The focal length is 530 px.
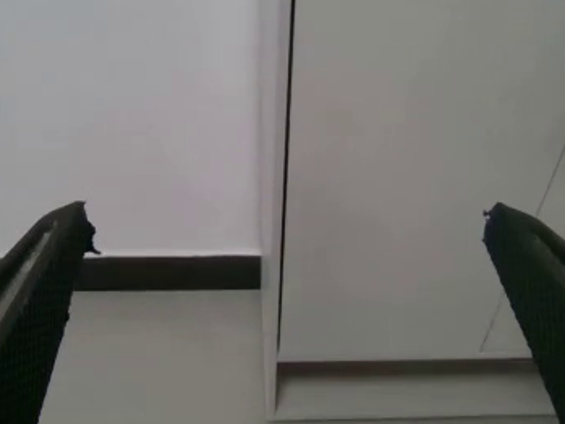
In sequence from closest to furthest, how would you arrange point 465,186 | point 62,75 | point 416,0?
point 416,0
point 465,186
point 62,75

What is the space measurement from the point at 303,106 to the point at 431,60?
0.091 m

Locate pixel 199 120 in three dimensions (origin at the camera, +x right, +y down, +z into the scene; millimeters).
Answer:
(-100, -108, 627)

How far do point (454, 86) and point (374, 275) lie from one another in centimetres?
18.0

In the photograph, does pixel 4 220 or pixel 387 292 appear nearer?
pixel 387 292

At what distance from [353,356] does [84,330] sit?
372 millimetres

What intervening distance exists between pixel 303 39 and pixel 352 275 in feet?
0.715

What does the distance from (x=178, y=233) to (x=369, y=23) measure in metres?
0.442

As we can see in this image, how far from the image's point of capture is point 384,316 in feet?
1.689

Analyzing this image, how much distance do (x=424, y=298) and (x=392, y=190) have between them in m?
0.135

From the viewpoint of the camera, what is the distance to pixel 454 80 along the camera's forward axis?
0.379 meters

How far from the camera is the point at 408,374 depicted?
66.1cm

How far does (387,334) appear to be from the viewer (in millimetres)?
532

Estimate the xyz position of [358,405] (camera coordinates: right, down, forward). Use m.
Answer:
(0.090, 0.233, 0.629)

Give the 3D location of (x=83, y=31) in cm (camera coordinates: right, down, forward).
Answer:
(-21.6, -19.5, 56.2)

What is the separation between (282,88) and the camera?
368mm

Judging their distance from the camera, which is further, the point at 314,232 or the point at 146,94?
the point at 146,94

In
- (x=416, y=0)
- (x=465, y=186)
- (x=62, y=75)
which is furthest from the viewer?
(x=62, y=75)

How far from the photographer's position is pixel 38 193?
2.164ft

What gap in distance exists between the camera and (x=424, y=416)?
2.077ft

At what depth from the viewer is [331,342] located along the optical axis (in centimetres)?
53.2

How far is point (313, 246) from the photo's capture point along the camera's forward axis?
0.454m

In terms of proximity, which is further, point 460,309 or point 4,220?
point 4,220
